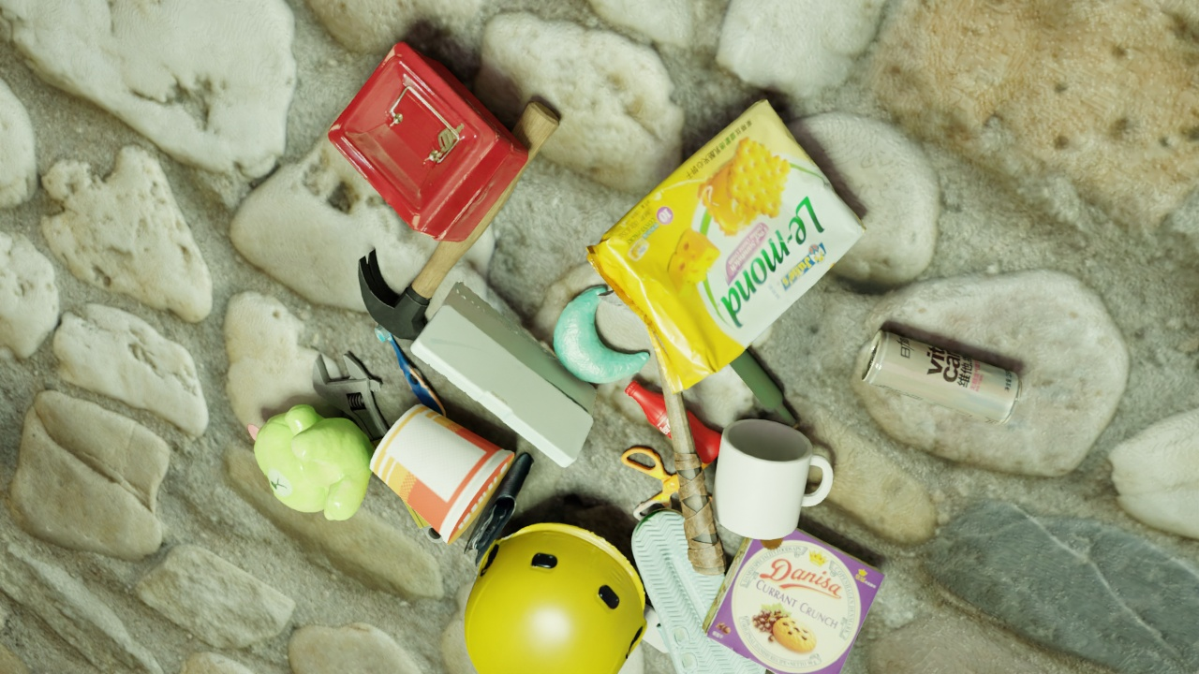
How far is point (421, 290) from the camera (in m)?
0.89
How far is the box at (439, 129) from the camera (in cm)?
83.4
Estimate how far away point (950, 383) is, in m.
0.79
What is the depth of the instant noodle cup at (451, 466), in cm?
97.8
